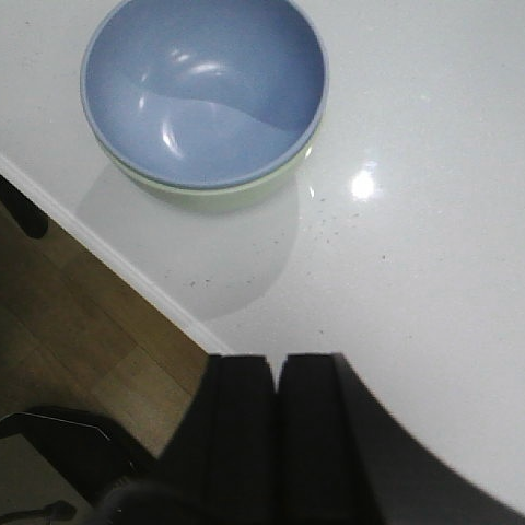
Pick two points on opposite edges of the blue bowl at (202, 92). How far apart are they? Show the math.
True span ≈ 13.3 cm
Edge pixels: (81, 95), (325, 95)
Span in the image = 325 - 81 = 244 px
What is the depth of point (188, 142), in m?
0.356
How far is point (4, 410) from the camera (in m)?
1.050
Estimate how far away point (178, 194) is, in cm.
29.5
